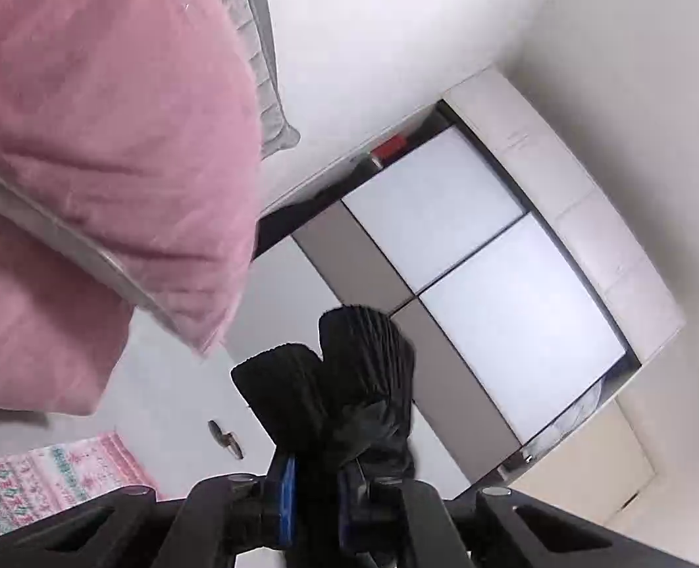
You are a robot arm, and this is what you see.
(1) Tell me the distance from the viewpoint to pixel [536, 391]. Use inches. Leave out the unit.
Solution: 84.0
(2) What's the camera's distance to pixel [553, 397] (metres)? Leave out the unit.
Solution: 2.129
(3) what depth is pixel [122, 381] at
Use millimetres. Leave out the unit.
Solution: 640
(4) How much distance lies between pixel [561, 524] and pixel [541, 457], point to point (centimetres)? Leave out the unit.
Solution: 232.0
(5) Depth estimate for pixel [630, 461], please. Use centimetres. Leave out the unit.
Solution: 249.9
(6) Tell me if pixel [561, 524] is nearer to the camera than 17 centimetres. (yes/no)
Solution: Yes
